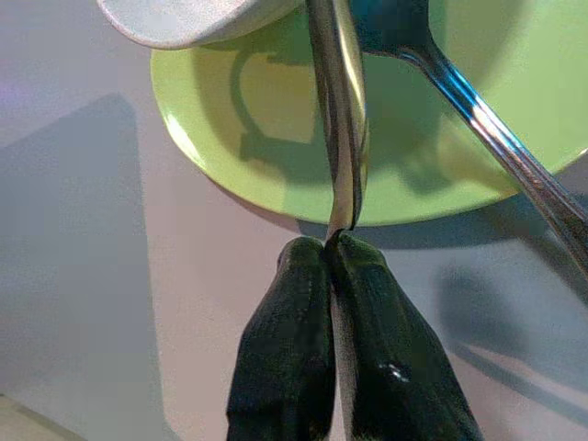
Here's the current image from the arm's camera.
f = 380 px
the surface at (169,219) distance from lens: 9.5 inches
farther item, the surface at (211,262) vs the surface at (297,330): The surface at (211,262)
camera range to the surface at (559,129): 4.3 inches
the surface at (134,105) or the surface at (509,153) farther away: The surface at (134,105)
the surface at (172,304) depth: 9.9 inches
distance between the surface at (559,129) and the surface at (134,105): 9.6 inches
